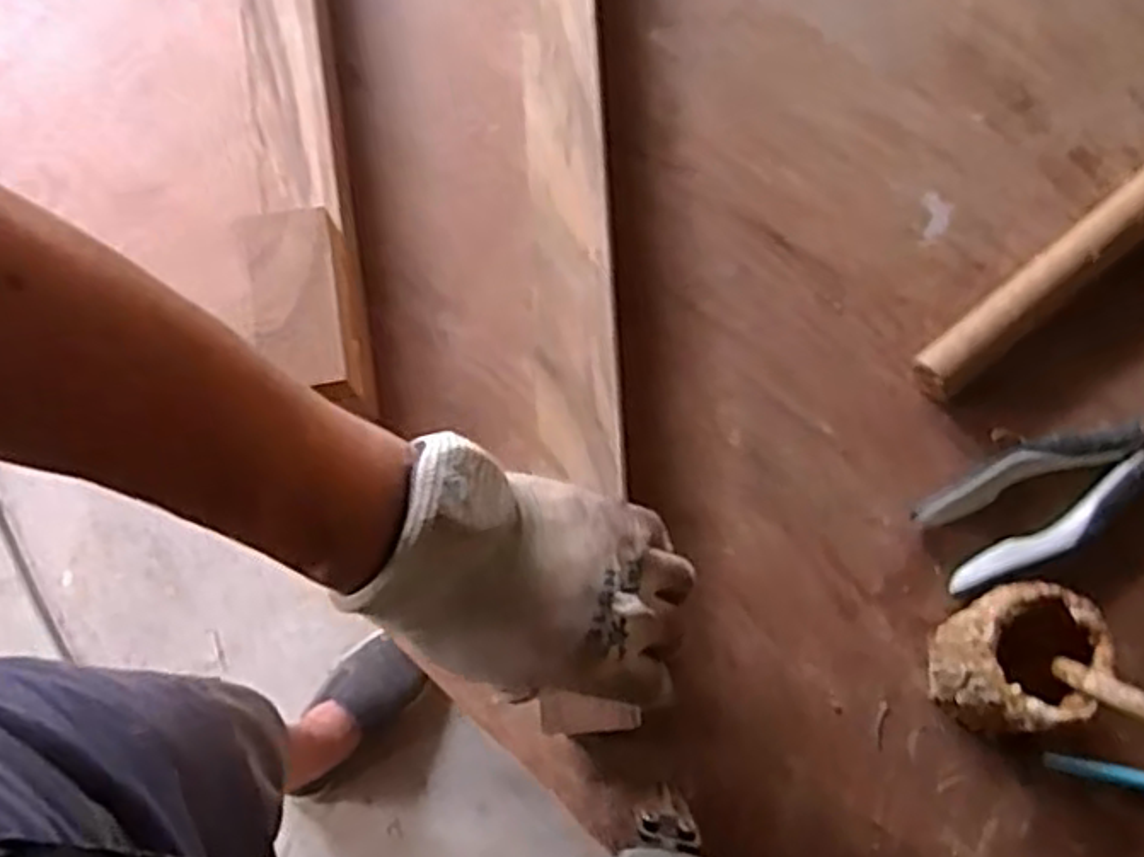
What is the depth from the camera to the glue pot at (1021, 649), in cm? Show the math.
Edge pixels: (927, 659), (1114, 659)
True size parallel to the image plane: about 9.4 cm
Size in the image = 1114 - 927 = 187 px
Focal length: about 1000 px
Distance = focal length * true size / size in the image = 1000 * 9.4 / 187 = 50.3 cm
